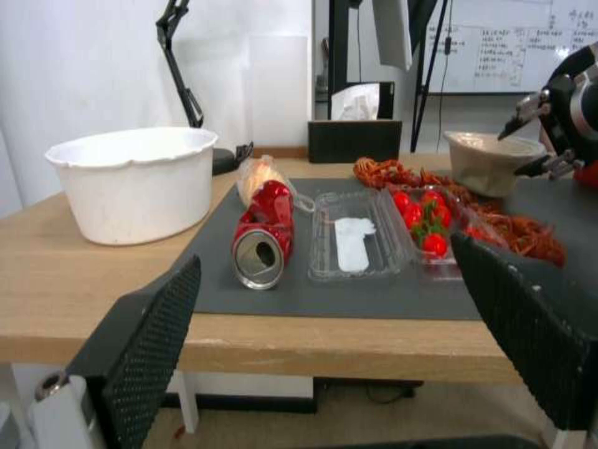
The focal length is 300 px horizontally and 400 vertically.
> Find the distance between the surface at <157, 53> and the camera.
about 856 mm
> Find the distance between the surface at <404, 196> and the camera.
about 468 mm
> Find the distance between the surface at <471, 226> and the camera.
about 387 mm
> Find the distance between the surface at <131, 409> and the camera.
about 72 mm
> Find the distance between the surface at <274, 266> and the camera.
about 315 mm
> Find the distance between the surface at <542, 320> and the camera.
about 75 mm
